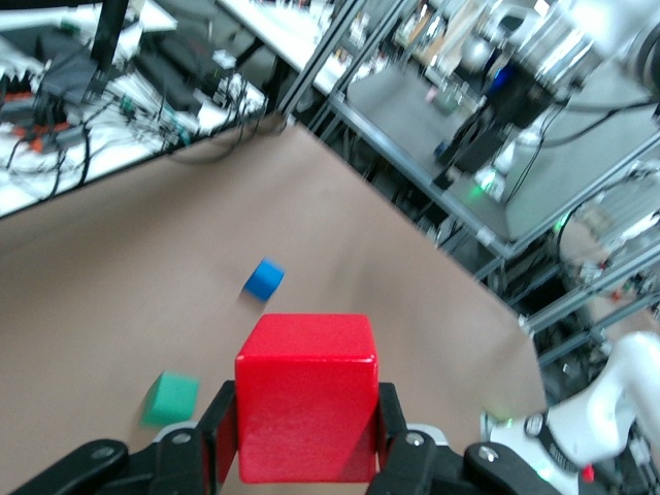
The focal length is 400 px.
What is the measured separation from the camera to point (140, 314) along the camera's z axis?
0.589m

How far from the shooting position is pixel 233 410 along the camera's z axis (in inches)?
5.66

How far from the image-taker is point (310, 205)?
109.1cm

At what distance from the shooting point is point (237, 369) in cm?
14.1

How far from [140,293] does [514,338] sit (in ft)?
3.878

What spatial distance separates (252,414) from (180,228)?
0.665m

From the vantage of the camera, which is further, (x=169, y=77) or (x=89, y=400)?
(x=169, y=77)

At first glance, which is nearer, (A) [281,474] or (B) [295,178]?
(A) [281,474]

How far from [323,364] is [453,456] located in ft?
0.164

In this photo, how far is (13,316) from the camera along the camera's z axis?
48.8 cm

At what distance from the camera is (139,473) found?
10.6 centimetres

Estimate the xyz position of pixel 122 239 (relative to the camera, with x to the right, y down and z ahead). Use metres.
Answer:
(-0.347, -0.020, 0.653)

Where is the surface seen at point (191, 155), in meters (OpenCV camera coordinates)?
(-0.325, -0.221, 0.911)

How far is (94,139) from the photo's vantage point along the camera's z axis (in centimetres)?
75.4

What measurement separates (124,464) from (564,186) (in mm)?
2359

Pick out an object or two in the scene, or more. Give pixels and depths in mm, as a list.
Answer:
- blue cube (264, 279): 728 mm
- red block (306, 396): 141 mm
- green cube (171, 398): 496 mm

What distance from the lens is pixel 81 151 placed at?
71.4 cm

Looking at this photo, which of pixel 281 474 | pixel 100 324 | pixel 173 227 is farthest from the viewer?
pixel 173 227
